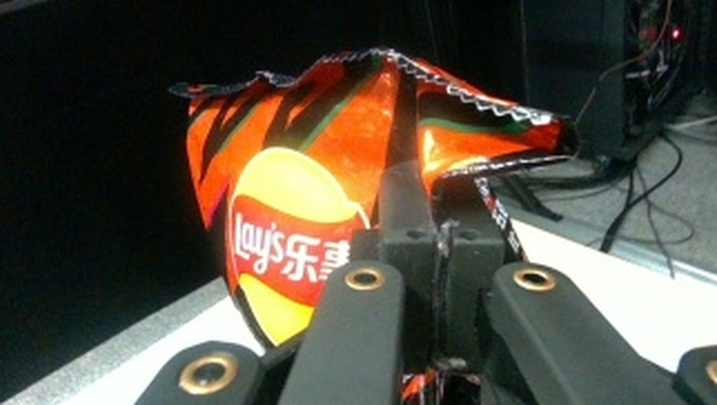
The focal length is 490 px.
Find the bag and give the pixel. Don't guess: give missing if it isn't shown. 315,192
From this vantage point, how far off is the surface at 506,76 in inches? No need to be exact. Just the number. 56
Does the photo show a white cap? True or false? False.
